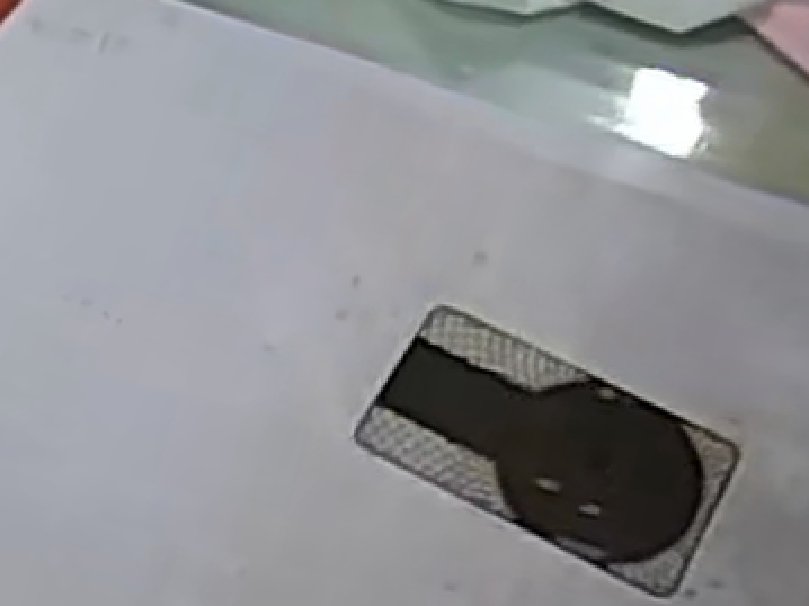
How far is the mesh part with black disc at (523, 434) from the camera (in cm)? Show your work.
Endpoints: (389, 373), (708, 526)
Physical size ~ 8.8 cm
Size in pixels = sqrt((708 - 389)**2 + (526 - 373)**2) = 354 px
Focal length ~ 1780 px
Depth = focal length * physical size / size in pixels = 1780 * 8.8 / 354 = 44.2 cm
